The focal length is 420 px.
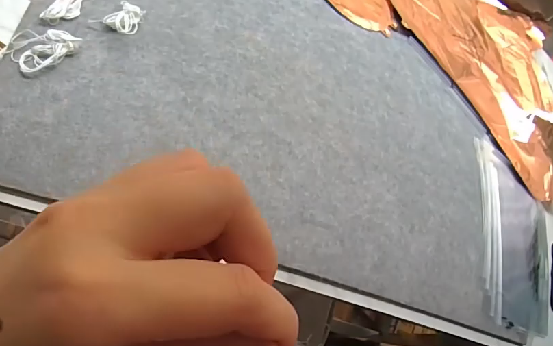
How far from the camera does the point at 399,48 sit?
51.2 centimetres

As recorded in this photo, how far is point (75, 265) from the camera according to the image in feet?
0.310

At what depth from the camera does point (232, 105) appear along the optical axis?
360 millimetres

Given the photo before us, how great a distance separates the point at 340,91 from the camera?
42.8 centimetres

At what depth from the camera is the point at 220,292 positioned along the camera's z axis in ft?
0.347

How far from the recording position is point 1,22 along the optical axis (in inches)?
11.97

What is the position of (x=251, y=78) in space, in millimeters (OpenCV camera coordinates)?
(-19, -86, 381)

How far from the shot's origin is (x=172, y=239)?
11.5cm

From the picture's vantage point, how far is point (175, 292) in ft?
0.329

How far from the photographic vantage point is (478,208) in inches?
19.08
